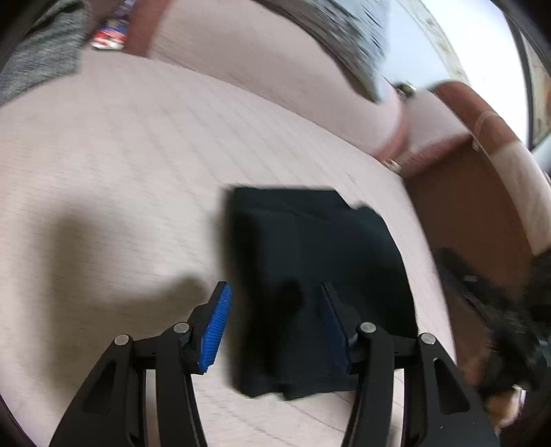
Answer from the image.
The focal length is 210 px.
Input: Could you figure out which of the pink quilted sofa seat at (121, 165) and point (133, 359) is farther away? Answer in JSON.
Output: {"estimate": "pink quilted sofa seat at (121, 165)"}
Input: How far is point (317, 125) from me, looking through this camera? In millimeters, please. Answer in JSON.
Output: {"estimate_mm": 421}
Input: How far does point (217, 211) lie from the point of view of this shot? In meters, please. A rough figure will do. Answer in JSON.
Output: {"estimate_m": 0.18}
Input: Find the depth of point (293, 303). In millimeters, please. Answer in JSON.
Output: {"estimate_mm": 135}
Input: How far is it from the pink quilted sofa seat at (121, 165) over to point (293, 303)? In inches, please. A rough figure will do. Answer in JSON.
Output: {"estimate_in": 7}
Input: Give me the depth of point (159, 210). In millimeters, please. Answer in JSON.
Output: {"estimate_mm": 146}
